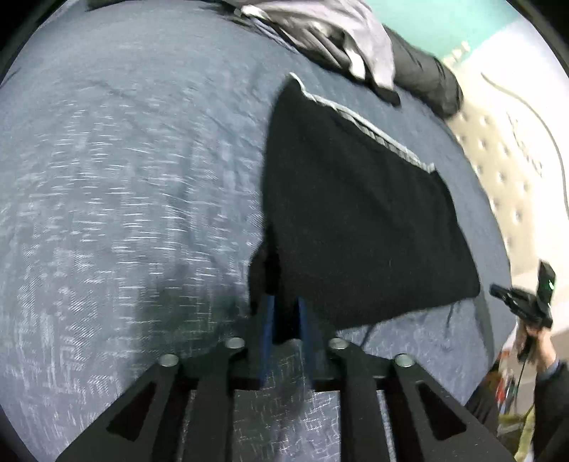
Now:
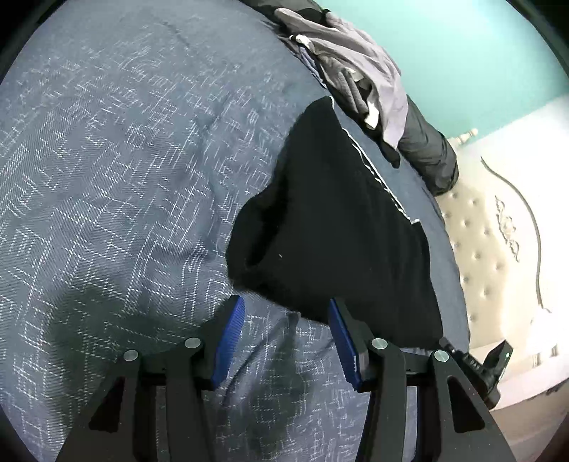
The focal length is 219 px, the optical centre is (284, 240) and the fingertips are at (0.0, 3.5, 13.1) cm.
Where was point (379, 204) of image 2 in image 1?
[389, 169]
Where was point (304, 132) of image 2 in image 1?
[282, 134]
